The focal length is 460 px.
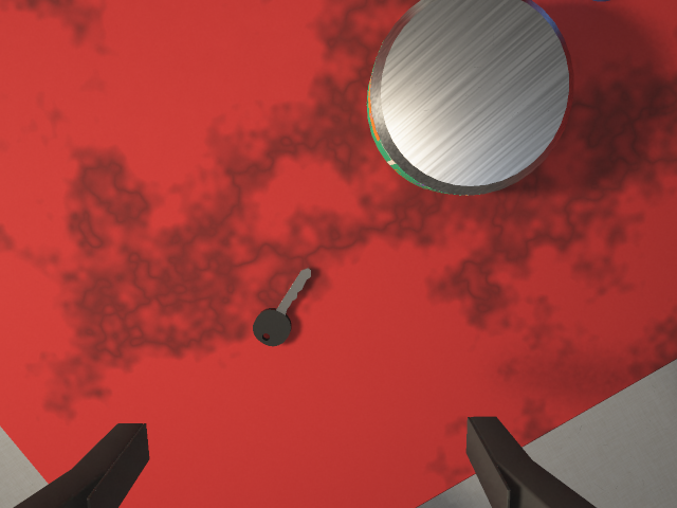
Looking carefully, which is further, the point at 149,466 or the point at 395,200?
the point at 149,466

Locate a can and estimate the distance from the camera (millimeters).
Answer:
[470,93], 187 millimeters

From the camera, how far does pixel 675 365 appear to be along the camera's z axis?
114.4 centimetres

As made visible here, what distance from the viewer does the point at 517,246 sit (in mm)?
232

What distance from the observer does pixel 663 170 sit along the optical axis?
226mm

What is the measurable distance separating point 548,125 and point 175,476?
0.260 metres

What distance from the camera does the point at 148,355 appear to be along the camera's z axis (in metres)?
0.243

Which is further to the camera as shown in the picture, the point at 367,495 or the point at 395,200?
the point at 367,495

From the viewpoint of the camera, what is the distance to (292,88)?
0.723 feet

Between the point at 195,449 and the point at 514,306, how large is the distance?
19.0 cm

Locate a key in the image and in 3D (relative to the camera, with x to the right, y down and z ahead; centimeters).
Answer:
(277, 316), at (-3.1, 3.3, 23.6)

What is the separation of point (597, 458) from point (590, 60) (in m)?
1.280

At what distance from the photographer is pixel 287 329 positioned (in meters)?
0.237

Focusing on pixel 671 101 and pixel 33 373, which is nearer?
pixel 671 101

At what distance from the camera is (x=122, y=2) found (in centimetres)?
21.5

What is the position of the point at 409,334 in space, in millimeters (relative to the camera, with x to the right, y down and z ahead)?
(38, 43, 240)

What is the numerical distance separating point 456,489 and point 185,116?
4.135 ft

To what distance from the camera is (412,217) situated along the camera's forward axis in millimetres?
230

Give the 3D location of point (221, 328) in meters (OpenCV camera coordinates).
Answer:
(-0.062, 0.039, 0.241)
